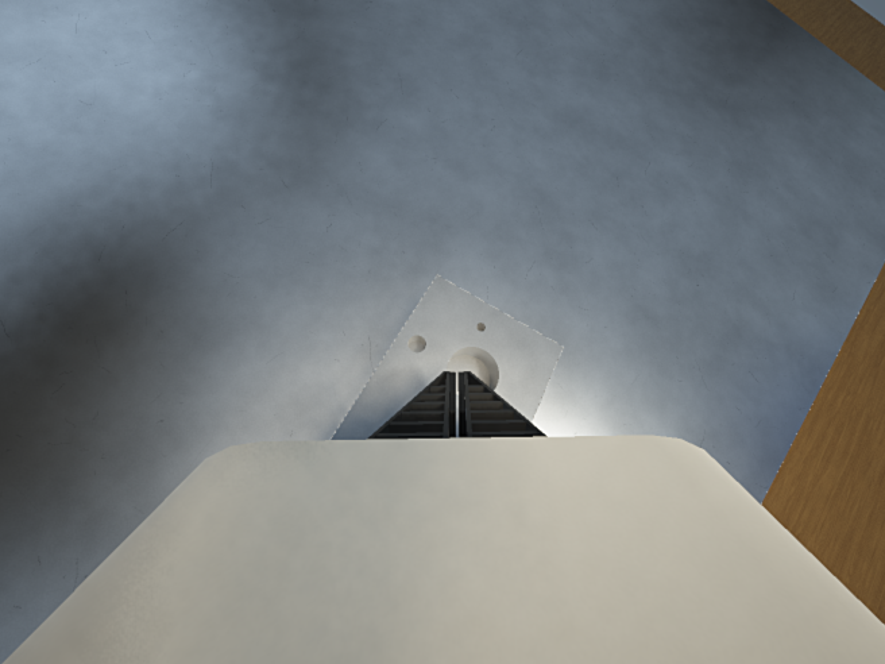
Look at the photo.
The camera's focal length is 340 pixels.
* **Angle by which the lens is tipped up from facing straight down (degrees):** 19 degrees
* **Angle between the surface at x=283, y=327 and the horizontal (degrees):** 0 degrees
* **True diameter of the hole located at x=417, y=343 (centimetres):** 1.0 centimeters
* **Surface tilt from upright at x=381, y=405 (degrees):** 90 degrees
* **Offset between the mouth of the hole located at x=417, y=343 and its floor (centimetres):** 1.1 centimeters
